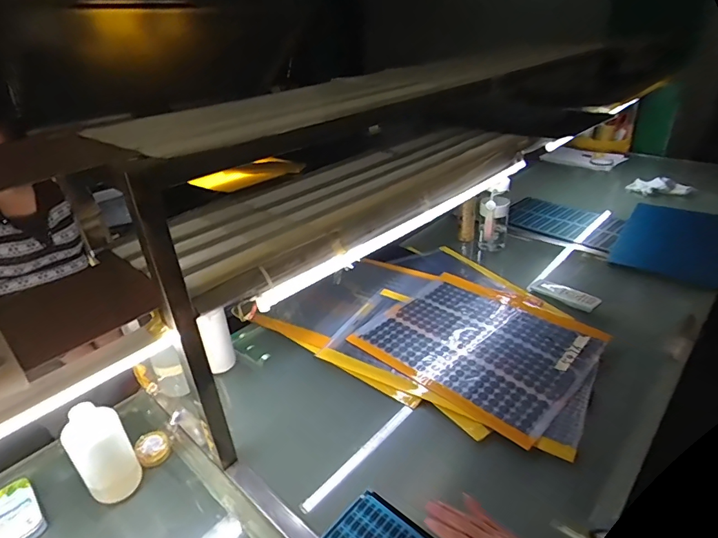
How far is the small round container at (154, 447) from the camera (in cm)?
75.9
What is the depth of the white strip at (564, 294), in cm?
109.2
